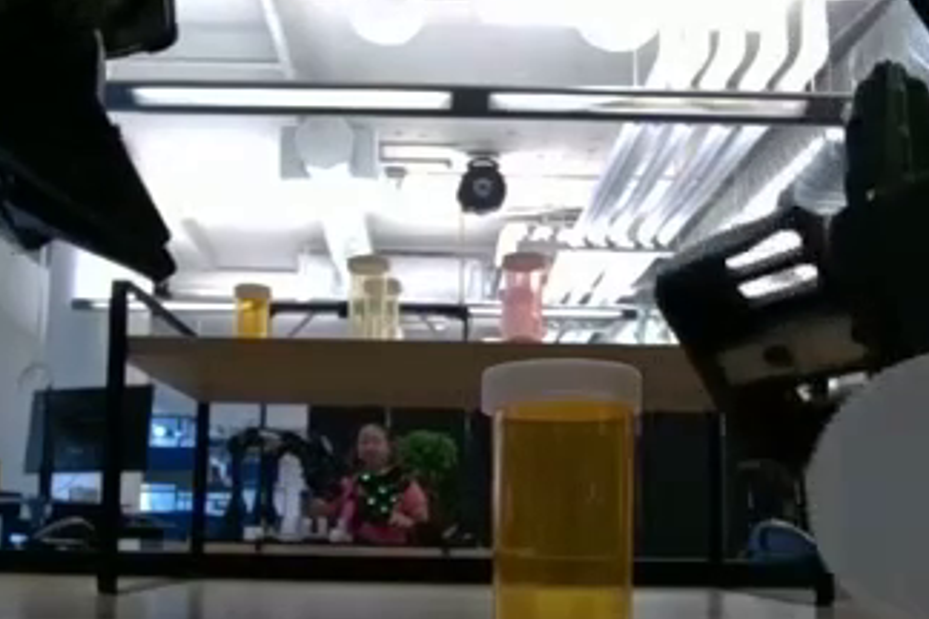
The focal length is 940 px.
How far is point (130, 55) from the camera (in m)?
0.43
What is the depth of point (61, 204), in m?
0.39
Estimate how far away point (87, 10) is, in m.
0.38
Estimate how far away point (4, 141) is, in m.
0.34
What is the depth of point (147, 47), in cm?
41.6
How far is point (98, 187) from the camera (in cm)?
35.2
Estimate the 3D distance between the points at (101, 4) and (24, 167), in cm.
8.6
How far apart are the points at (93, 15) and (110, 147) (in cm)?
7.4
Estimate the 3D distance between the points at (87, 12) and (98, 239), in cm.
9.1
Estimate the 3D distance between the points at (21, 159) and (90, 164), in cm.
2.4
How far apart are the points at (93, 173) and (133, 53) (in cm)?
9.7
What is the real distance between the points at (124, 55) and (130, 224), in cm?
10.9
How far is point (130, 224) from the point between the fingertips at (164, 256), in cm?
2.4
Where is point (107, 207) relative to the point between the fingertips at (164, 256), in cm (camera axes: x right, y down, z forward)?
-1.5, -1.3, -2.5
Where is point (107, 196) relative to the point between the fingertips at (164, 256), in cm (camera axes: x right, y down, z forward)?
-1.5, -1.8, -2.5
